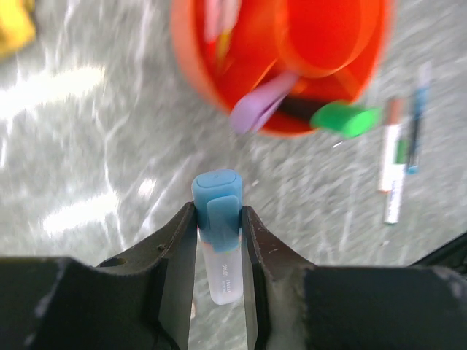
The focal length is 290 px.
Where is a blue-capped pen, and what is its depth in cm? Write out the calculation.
Location: (425, 69)
Opposite edges: (411, 173), (426, 62)
Size in pixels = sqrt((426 - 411)**2 + (173 - 62)**2) = 112 px
True size ~ 14.1 cm
Depth = focal length * true size / size in pixels = 290 * 14.1 / 112 = 36.5 cm
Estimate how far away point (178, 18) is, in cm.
19.0
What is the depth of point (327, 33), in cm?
19.2
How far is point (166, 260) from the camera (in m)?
0.08
